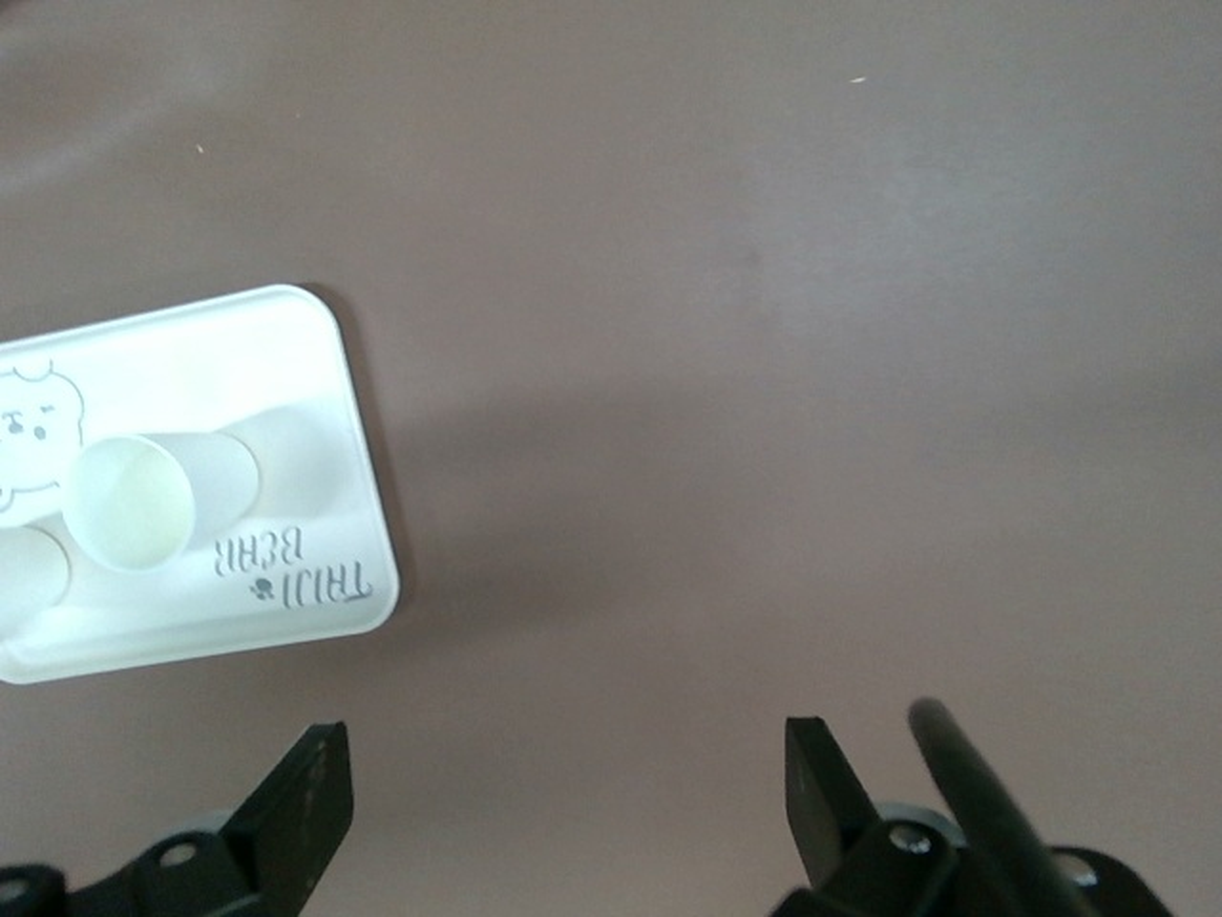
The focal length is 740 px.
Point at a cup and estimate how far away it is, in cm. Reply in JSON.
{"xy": [155, 495], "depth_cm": 39.6}
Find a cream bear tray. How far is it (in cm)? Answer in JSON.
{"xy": [249, 367], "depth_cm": 44.5}
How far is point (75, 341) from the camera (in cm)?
44.7
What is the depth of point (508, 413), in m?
0.441
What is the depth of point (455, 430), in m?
0.446
